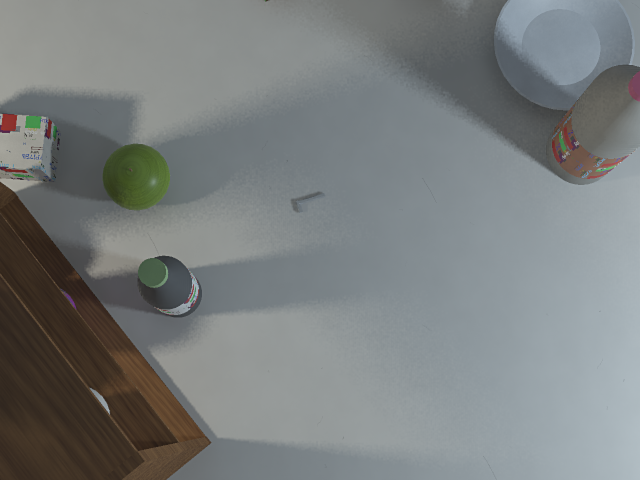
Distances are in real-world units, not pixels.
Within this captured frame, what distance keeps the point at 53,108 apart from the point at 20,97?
45 mm

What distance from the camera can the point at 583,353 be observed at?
146.4 centimetres

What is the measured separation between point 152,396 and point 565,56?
0.680 meters

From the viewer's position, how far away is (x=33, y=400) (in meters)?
0.906

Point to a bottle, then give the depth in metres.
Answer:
(169, 286), 1.296 metres

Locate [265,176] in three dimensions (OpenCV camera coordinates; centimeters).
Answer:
(-6.9, -8.1, 149.8)

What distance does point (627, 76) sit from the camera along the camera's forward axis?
48.44 inches

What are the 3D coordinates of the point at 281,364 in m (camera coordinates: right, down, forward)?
(-0.048, 0.155, 1.463)

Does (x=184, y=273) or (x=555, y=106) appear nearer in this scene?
(x=184, y=273)

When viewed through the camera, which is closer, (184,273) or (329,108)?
(184,273)

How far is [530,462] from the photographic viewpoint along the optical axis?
1.445m

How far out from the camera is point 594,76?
1.509m

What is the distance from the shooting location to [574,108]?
4.400 feet

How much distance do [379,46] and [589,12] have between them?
10.83 inches

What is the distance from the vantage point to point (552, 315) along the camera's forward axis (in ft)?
4.827

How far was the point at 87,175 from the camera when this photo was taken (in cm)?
149.8

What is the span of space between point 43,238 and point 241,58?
0.341 m

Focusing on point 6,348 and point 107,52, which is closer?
point 6,348
